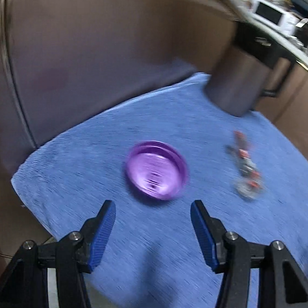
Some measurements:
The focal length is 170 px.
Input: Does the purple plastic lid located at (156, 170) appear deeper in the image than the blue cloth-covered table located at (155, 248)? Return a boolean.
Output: true
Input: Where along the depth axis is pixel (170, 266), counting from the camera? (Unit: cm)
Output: 15.0 centimeters
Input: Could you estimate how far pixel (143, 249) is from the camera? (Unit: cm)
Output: 15.7 centimeters
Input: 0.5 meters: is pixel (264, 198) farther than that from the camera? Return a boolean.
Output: false
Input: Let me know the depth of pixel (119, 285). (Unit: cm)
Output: 12.7 centimeters
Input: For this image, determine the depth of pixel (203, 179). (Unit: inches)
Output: 9.3 inches
